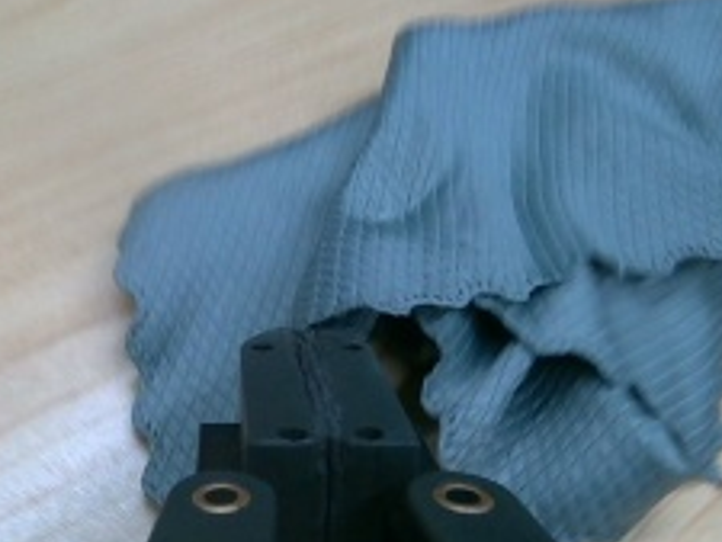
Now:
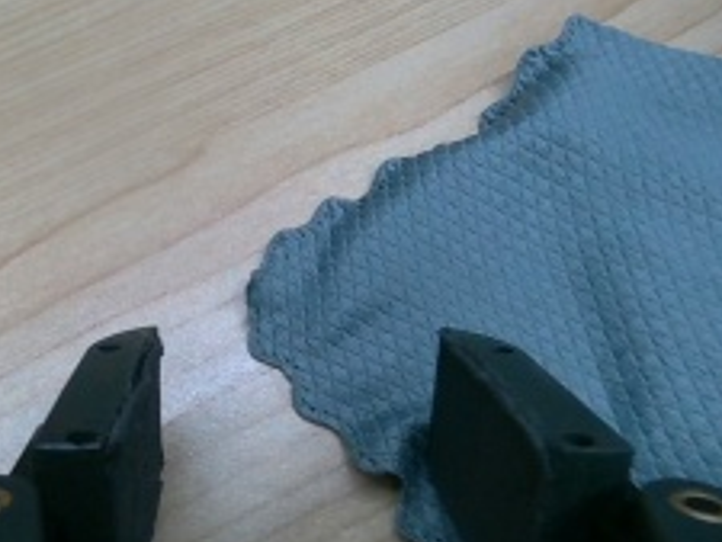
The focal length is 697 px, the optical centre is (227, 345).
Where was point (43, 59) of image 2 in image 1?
out of view
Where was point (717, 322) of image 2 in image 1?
hidden
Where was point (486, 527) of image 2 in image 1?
on the gripper
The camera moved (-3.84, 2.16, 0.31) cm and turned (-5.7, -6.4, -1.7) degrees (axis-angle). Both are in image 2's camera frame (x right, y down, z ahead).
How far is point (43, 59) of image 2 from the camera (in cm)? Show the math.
Same point in image 1: out of view, so can't triangulate
Depth by eye ≈ 15.4 cm
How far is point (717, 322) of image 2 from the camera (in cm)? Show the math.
Same point in image 1: hidden, so can't triangulate
Depth by eye ≈ 10.0 cm
